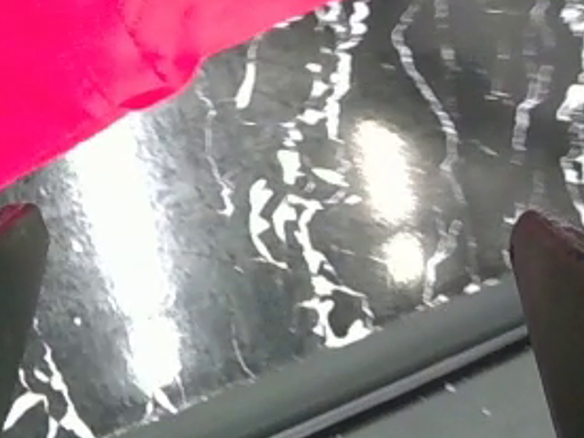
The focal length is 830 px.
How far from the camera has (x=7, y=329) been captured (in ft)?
0.430

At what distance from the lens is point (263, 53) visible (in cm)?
33.4

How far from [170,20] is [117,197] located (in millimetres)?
72

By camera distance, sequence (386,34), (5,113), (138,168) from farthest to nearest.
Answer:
(386,34) > (138,168) > (5,113)

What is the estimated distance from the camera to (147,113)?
0.319 m

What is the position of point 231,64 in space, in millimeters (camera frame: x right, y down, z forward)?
(-24, -63, 329)

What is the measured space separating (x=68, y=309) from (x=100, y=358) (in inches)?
0.97

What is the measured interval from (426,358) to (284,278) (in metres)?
0.092

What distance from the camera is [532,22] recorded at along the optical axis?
0.389 meters

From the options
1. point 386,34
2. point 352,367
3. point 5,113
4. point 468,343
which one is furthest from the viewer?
point 468,343

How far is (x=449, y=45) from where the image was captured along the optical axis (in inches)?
14.63

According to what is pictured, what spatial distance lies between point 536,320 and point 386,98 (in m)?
0.235

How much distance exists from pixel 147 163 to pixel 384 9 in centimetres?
12.3

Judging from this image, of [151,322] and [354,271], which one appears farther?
[354,271]

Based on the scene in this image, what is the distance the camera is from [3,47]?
0.280 m

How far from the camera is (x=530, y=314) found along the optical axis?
5.66 inches

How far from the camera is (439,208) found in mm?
389

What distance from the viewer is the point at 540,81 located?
0.398m

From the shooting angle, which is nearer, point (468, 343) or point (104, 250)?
point (104, 250)

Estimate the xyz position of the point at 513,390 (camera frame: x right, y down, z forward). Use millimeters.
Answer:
(112, 86, 431)

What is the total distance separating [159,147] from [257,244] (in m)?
0.061

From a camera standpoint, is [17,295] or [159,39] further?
[159,39]

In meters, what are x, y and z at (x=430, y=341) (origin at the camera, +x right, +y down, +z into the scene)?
(0.067, 0.058, 0.407)
